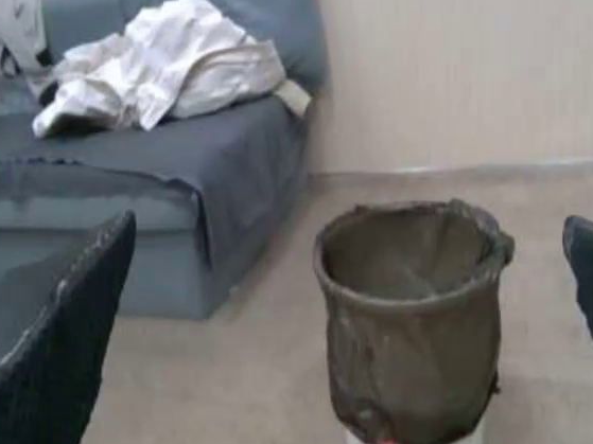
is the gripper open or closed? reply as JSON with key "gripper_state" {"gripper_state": "open"}
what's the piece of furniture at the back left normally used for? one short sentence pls It's a sofa, normally used for sitting or lounging on.
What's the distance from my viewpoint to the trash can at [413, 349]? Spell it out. five hundred ninety-one millimetres
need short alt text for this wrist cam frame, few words Gripper view of a lined bin near a sofa
